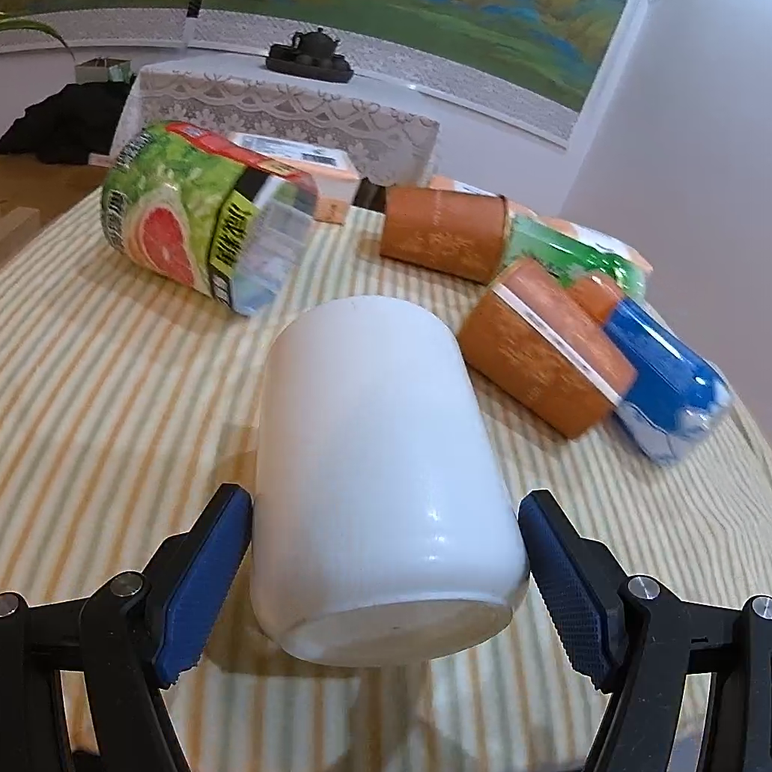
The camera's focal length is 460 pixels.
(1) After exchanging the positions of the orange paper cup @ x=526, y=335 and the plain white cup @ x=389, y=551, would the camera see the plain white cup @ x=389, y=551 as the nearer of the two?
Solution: no
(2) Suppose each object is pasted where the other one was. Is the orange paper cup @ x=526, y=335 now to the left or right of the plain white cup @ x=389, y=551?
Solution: left
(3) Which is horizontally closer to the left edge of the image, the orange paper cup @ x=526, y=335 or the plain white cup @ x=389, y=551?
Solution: the plain white cup
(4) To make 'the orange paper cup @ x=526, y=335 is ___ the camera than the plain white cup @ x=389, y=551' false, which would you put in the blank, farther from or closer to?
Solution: closer to
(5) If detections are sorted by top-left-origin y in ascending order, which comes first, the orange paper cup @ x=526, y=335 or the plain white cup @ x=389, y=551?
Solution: the orange paper cup
